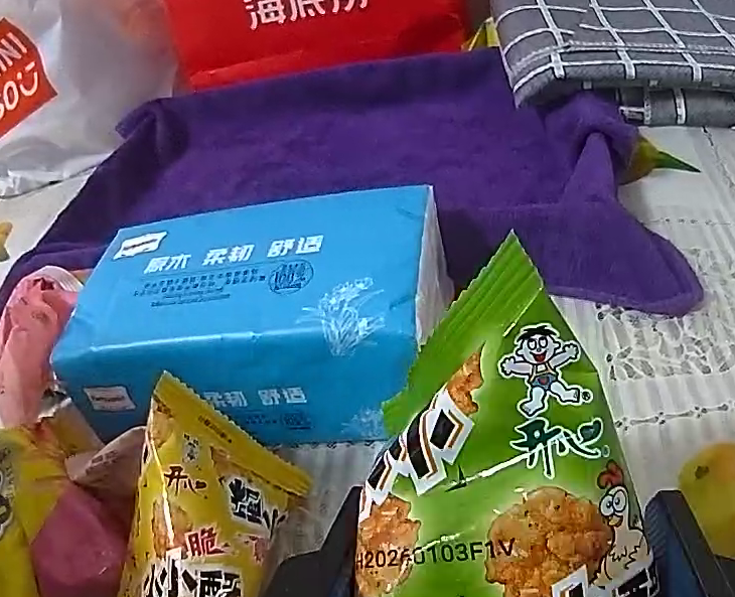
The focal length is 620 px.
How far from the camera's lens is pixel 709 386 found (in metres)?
0.212

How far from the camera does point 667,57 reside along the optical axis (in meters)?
0.331

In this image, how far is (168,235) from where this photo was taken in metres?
0.267

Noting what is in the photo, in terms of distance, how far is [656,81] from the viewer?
331 mm

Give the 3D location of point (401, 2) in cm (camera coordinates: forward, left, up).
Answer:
(41.7, -1.5, 21.5)

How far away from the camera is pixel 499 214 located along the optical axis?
0.263 m

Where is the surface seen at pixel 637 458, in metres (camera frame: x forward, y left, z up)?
(0.198, -0.094, -0.057)

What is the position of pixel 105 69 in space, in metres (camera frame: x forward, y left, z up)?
(0.459, 0.226, 0.187)

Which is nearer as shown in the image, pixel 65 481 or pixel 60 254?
pixel 65 481

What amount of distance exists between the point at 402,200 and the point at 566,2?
0.867ft

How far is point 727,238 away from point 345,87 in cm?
29.2

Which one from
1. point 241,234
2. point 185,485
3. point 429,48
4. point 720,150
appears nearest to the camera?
point 185,485

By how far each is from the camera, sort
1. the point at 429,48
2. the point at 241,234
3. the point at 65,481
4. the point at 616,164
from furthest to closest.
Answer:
1. the point at 429,48
2. the point at 616,164
3. the point at 241,234
4. the point at 65,481

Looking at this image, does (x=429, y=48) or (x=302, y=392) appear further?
(x=429, y=48)

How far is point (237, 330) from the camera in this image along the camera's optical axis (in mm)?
211

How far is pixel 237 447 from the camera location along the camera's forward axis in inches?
7.83

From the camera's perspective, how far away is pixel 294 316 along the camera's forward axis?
0.208 meters

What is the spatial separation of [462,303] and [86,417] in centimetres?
21.0

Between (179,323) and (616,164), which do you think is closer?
(179,323)

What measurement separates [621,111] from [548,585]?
343 millimetres

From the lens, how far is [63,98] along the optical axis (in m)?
0.457

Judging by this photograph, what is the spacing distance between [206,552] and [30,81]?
0.453m

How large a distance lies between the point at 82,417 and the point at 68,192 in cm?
30.9
